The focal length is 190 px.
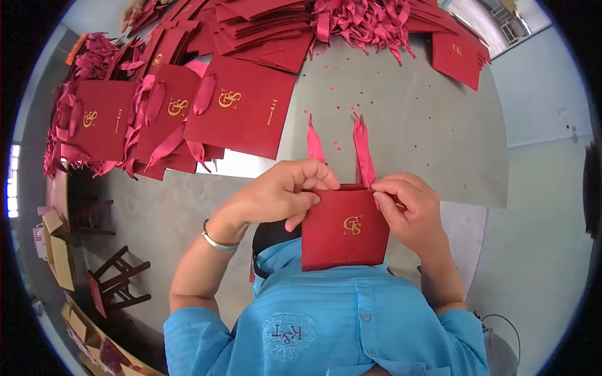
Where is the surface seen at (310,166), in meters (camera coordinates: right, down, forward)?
(0.006, -0.028, 0.228)

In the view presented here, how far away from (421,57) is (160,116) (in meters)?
0.515

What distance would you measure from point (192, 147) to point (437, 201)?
0.334 metres

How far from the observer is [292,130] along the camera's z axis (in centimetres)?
28.4

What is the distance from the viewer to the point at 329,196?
0.258 metres

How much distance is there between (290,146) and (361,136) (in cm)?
11.0

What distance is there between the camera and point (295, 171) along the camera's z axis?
0.220 meters

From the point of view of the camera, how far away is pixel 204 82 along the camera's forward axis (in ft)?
0.701

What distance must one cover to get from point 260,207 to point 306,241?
0.346 feet

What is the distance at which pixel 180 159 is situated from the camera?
0.248 meters

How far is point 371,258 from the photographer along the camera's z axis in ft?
0.955

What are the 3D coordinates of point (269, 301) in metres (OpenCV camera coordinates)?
(-0.046, 0.143, 0.214)

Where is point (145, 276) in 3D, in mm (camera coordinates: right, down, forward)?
(-1294, 697, 1037)

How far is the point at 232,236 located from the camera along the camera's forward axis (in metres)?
0.231

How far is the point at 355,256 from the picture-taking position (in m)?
0.286

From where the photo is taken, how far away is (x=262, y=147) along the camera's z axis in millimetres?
265
